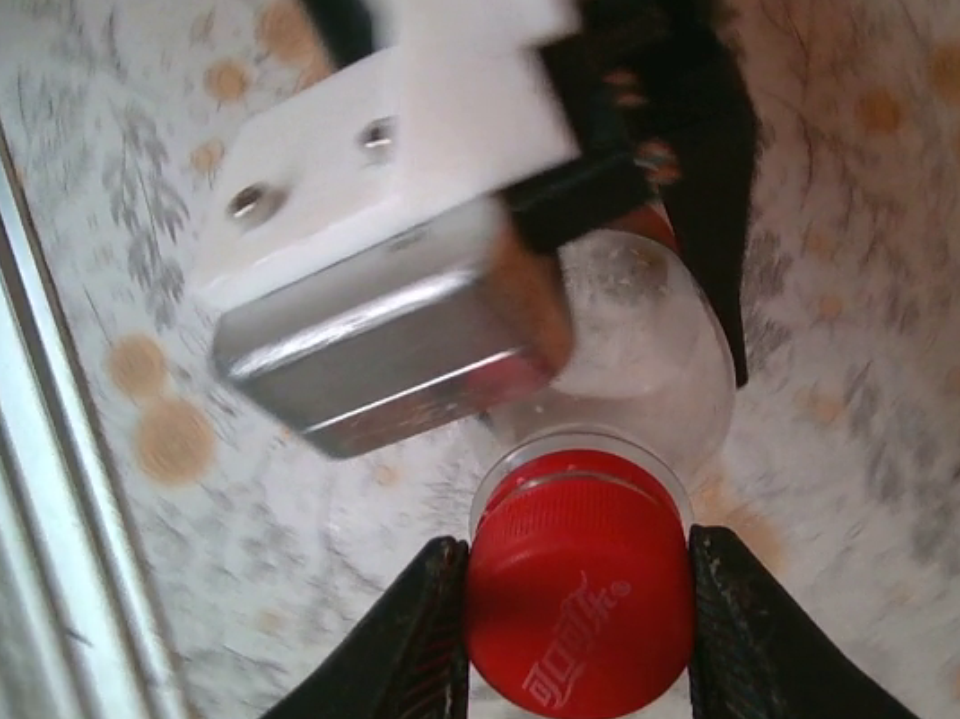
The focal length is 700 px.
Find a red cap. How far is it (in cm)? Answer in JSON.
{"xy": [580, 585], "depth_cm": 8.1}
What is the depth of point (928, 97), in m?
0.32
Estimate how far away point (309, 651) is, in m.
0.32
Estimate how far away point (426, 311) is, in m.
0.08
